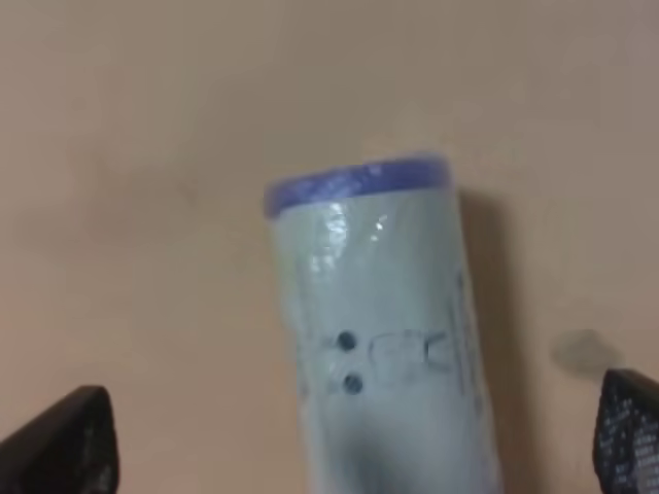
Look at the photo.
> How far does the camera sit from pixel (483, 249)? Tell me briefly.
Looks like 25.0 cm.
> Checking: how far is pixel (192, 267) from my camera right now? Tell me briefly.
The depth is 26.0 cm.
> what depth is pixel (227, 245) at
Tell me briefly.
The camera is 25.9 cm from pixel (227, 245).
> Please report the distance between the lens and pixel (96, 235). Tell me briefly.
About 26.3 cm.
